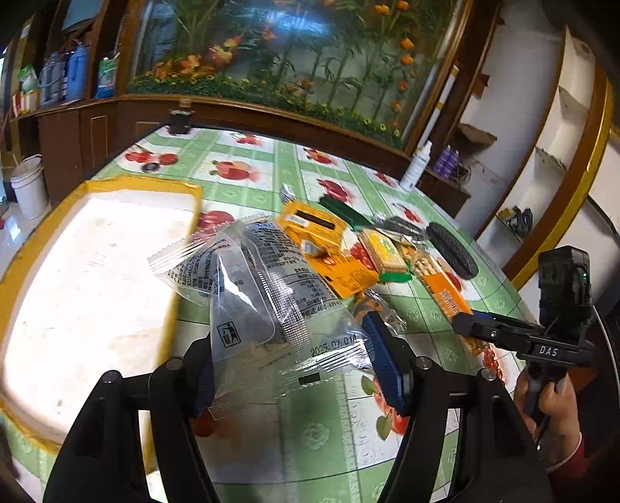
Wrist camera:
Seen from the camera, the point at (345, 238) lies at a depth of 35.5 cm.
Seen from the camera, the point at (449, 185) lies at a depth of 133.0 cm.
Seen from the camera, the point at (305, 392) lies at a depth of 17.5 cm.
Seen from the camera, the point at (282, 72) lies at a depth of 101.5 cm.
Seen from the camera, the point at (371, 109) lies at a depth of 121.7 cm.
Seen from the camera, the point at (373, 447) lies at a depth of 14.7 cm.
